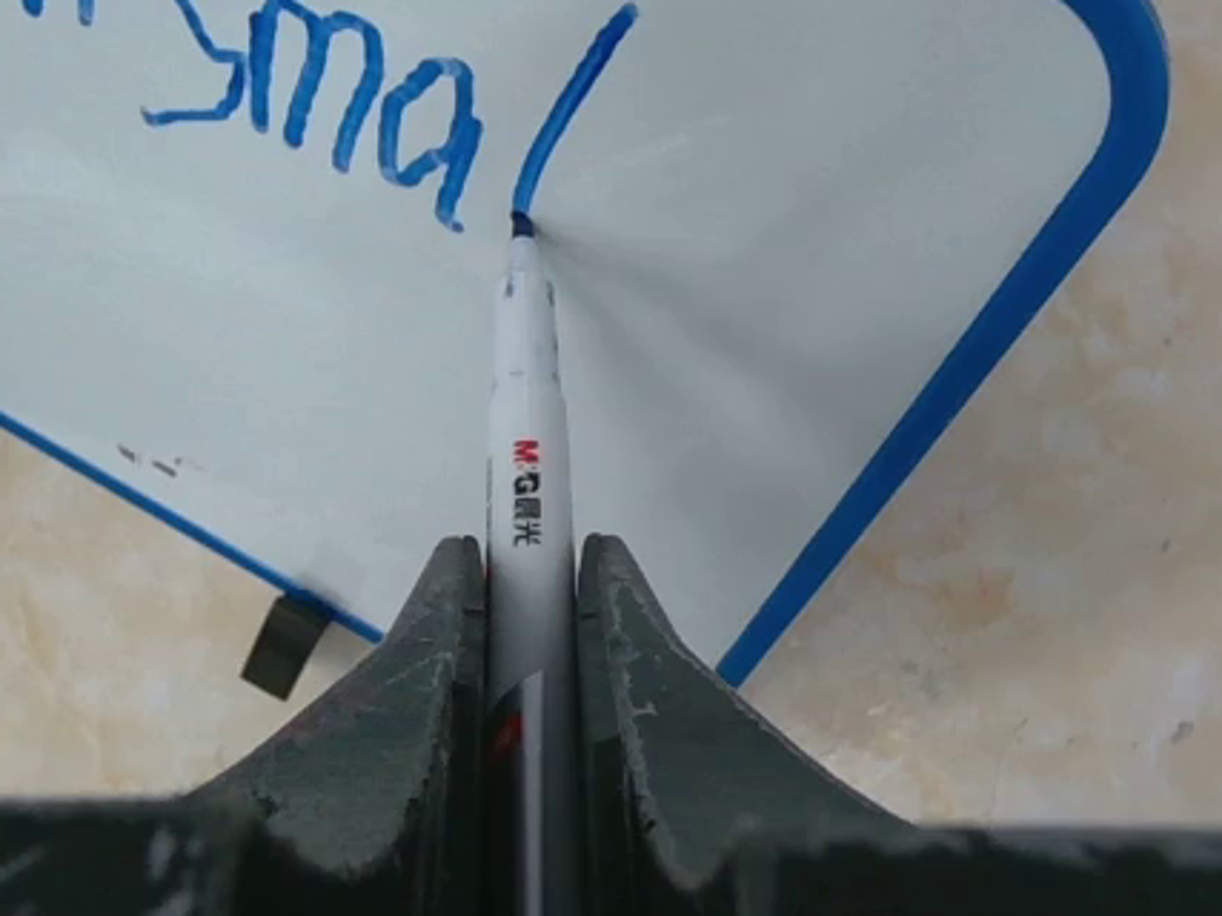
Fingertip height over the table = 6.3 inches
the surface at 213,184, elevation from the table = 4.4 inches
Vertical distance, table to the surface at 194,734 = 0.0 inches
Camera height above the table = 12.1 inches
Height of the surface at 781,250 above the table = 5.6 inches
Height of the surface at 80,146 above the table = 4.1 inches
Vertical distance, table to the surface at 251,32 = 5.3 inches
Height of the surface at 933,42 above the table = 6.6 inches
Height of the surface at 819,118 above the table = 6.2 inches
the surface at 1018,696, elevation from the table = 0.0 inches
